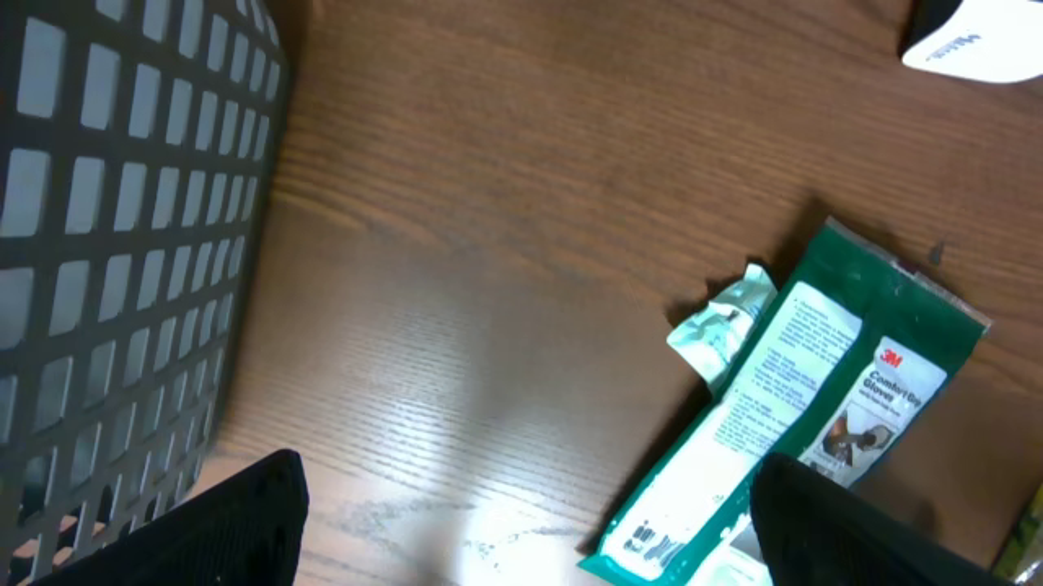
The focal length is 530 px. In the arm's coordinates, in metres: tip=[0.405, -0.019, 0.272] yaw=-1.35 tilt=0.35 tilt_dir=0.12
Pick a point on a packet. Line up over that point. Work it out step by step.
Packet: pixel (708, 339)
Going straight down, the gripper lands at: (508, 297)
Offset right in the picture ≈ 0.135 m
Offset up in the picture ≈ -0.025 m
Picture right, in the arm's axes = (cos(yaw), sin(yaw)) = (cos(-1.35), sin(-1.35)) = (0.219, -0.976)
Picture up, in the arm's axes = (-sin(yaw), cos(yaw)) = (0.976, 0.219)
Move = offset right * picture right + offset up * picture up = 0.135 * (0.219, -0.976) + (-0.025) * (0.976, 0.219) = (0.005, -0.137) m
Goal = tip + move = (0.405, -0.019) + (0.005, -0.137) = (0.410, -0.156) m
Distance to move = sqrt(0.005^2 + (-0.137)^2) = 0.137 m
Lined up before the move (within 0.02 m)? 0.137 >= 0.02, so no
